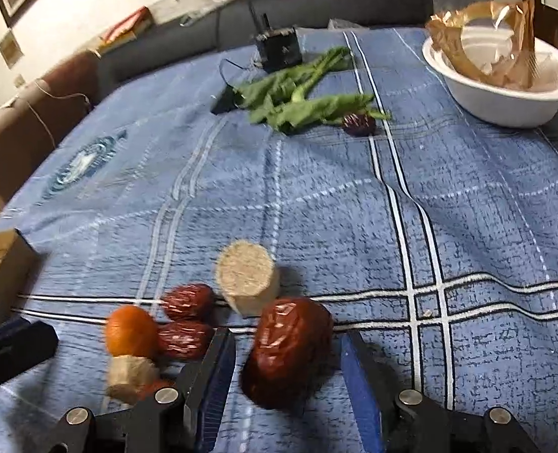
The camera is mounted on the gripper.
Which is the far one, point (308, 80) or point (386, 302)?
point (308, 80)
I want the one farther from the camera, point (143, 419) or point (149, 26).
point (149, 26)
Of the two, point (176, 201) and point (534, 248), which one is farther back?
point (176, 201)
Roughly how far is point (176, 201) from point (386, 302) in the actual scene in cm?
around 16.5 cm
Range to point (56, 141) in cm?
around 128.9 cm
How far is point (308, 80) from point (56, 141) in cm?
around 158.4 cm
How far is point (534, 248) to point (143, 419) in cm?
around 18.5 cm
